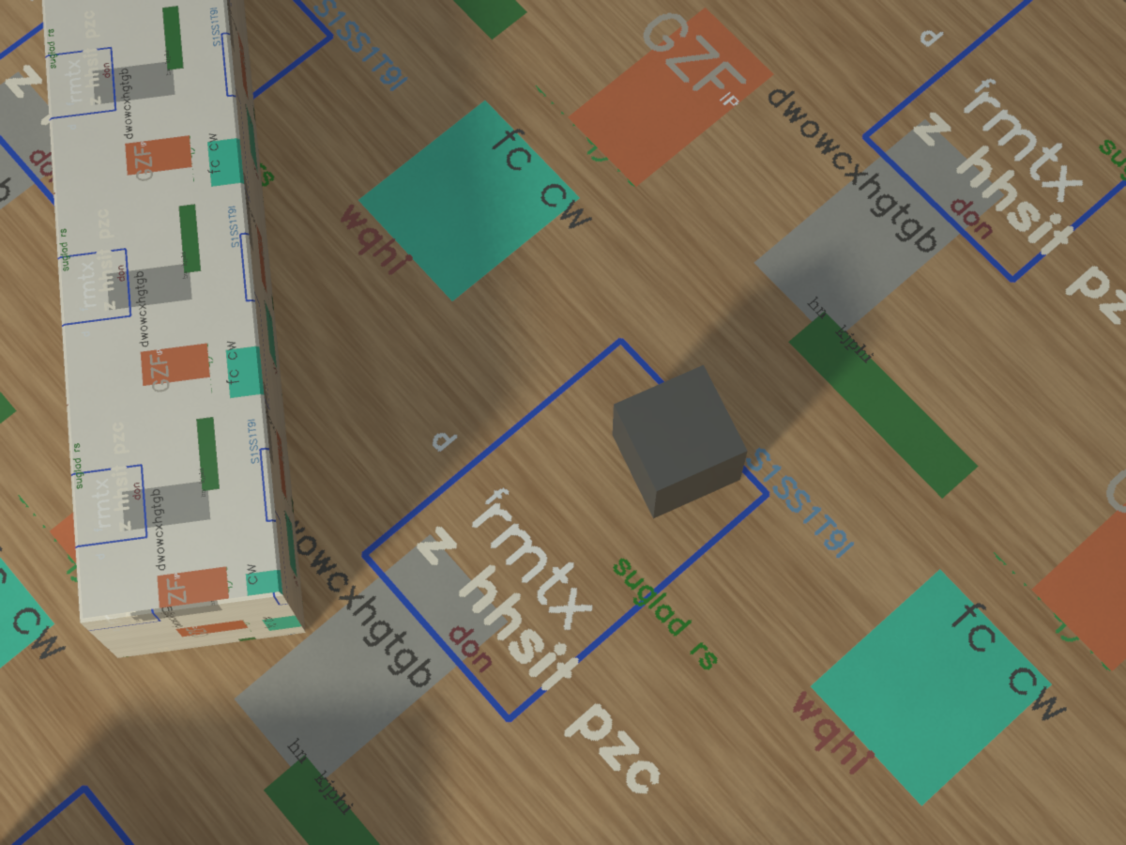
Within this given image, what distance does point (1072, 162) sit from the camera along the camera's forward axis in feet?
1.811

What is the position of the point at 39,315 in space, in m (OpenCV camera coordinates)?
(-0.141, -0.029, 0.541)

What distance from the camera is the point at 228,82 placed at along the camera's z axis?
1.692 ft

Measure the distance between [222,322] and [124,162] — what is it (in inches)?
2.02

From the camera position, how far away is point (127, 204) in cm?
50.5

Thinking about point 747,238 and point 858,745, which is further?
point 747,238

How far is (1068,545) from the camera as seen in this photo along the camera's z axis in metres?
0.518

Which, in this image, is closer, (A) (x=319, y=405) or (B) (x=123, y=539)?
(B) (x=123, y=539)

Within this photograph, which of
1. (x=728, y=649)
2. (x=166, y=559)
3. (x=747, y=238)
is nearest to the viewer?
(x=166, y=559)

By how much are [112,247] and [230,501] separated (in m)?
0.074

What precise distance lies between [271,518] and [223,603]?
0.023 m

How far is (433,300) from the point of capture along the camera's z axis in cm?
54.1

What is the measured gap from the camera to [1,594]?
20.35 inches

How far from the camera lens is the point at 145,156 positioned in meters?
0.509

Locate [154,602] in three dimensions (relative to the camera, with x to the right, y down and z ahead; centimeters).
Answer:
(-9.6, 4.2, 47.3)

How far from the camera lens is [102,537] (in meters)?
0.478

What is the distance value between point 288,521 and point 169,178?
0.091 m
